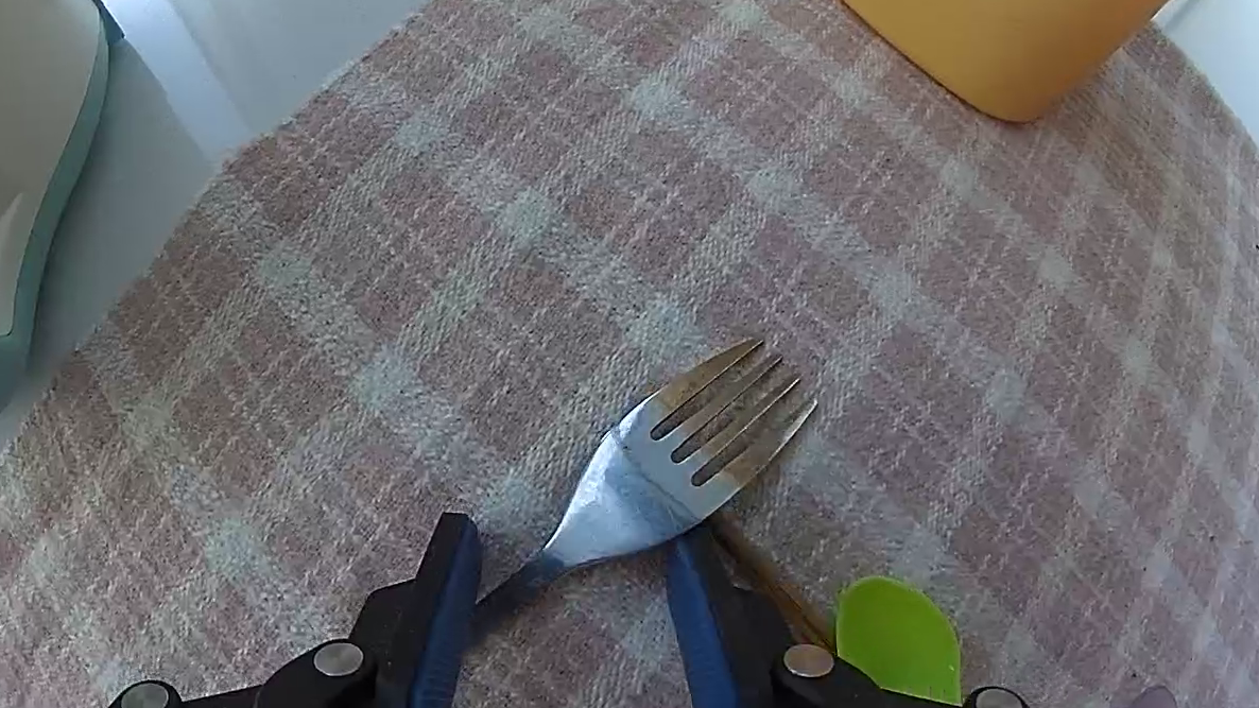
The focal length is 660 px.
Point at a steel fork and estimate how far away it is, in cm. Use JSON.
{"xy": [671, 464], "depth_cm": 12.0}
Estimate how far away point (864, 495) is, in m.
0.128
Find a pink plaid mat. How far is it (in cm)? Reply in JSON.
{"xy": [565, 124], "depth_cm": 15.1}
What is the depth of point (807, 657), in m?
0.077
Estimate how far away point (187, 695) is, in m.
0.113
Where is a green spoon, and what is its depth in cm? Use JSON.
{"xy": [898, 639], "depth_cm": 10.4}
